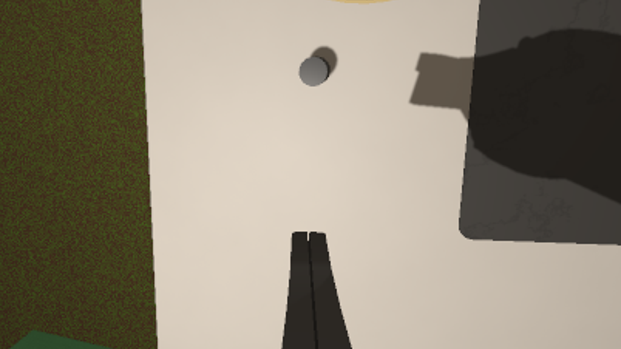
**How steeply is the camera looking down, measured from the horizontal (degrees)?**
71 deg.

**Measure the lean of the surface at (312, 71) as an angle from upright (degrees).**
90 deg.

